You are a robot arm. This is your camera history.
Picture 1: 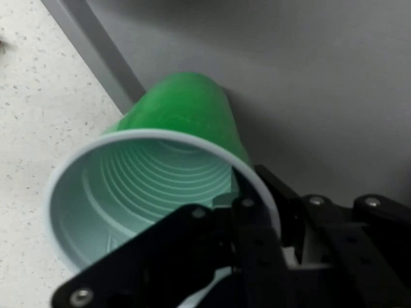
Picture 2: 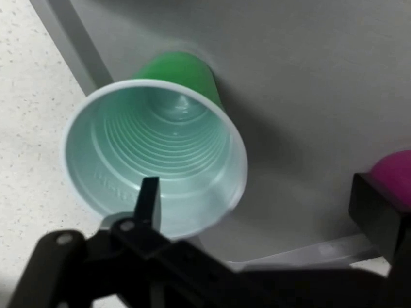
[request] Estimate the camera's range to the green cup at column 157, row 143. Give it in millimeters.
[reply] About 240 millimeters from the camera.
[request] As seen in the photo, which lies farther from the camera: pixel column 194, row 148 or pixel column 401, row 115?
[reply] Pixel column 401, row 115 lies farther out.
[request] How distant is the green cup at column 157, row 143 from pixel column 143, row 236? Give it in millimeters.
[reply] Roughly 135 millimeters.
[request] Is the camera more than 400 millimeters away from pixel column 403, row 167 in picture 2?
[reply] no
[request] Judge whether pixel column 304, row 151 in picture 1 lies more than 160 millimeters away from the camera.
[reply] yes
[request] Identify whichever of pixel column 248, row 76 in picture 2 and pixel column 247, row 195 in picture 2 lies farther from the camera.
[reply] It would be pixel column 247, row 195 in picture 2.
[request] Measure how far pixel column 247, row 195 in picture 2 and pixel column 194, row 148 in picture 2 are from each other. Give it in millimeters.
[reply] I'd say 101 millimeters.
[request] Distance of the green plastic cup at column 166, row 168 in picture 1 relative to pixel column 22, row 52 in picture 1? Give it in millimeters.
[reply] Estimated: 133 millimeters.
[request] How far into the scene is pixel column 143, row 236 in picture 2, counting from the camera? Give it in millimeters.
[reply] That's 110 millimeters.
